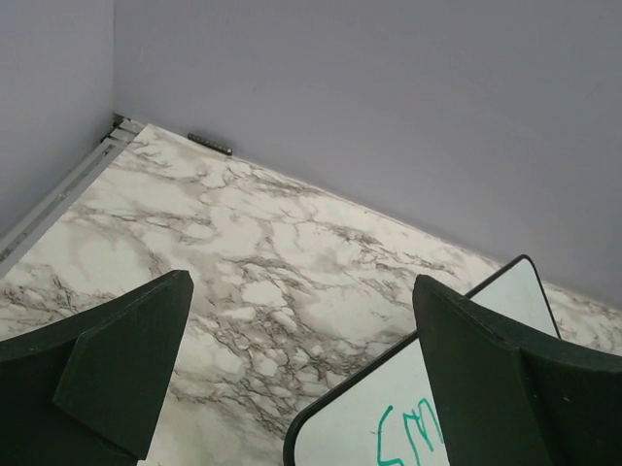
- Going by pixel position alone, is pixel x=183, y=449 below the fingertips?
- Yes.
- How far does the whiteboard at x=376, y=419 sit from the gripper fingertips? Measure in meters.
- The whiteboard at x=376, y=419 is 0.167 m away.
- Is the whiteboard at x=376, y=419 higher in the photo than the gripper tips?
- No.
